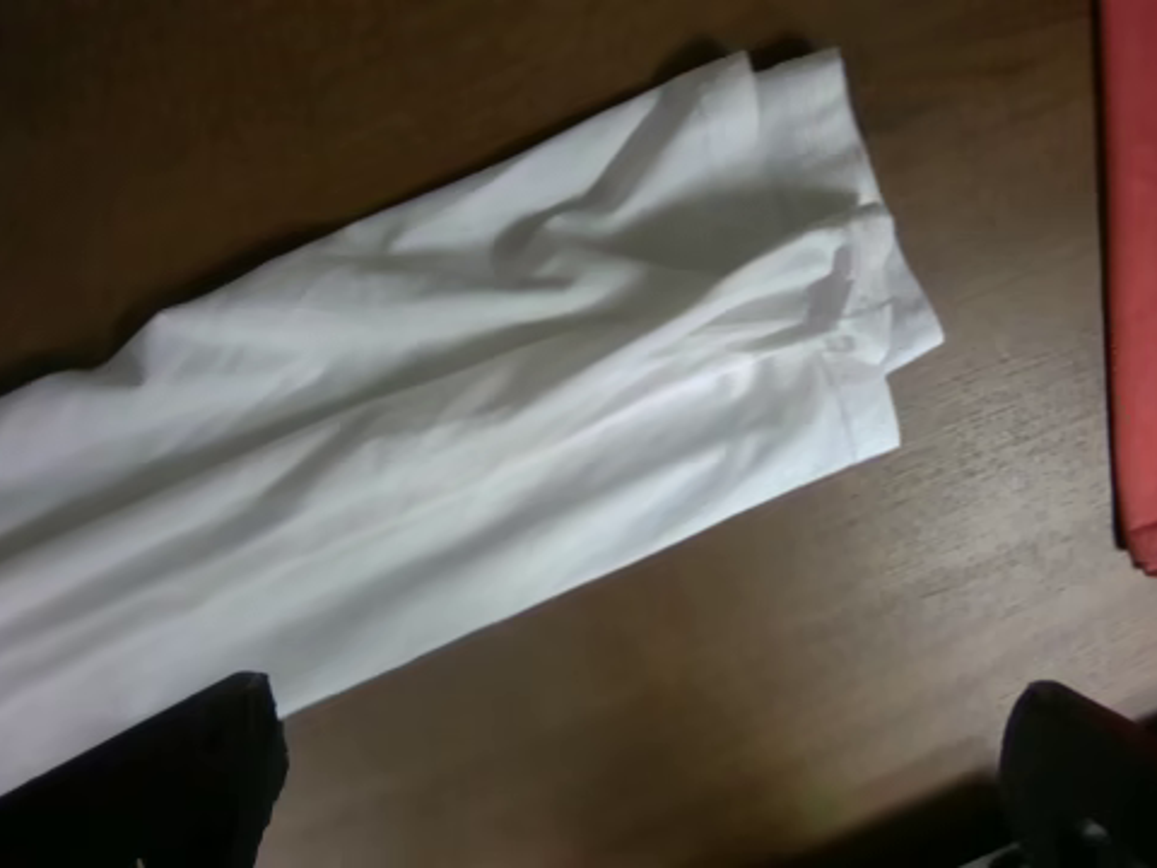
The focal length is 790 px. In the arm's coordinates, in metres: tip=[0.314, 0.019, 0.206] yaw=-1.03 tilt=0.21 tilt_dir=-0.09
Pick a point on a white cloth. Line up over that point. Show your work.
White cloth: at (570, 358)
Spot straight below the gripper: (576, 378)
Gap right in the image ≈ -0.003 m
Gap up in the image ≈ 0.007 m
Image right, in the arm's axes = (cos(yaw), sin(yaw)) = (cos(-1.03), sin(-1.03)) = (0.515, -0.857)
Image up, in the arm's axes = (-sin(yaw), cos(yaw)) = (0.857, 0.515)
Move = gap right × image right + gap up × image up = -0.003 × (0.515, -0.857) + 0.007 × (0.857, 0.515) = (0.004, 0.006) m
New position = tip + move = (0.314, 0.019) + (0.004, 0.006) = (0.318, 0.025) m
Length of the move = √(0.004² + 0.006²) = 0.007 m
Already lined up (within 0.02 m)? 0.007 < 0.02, so yes
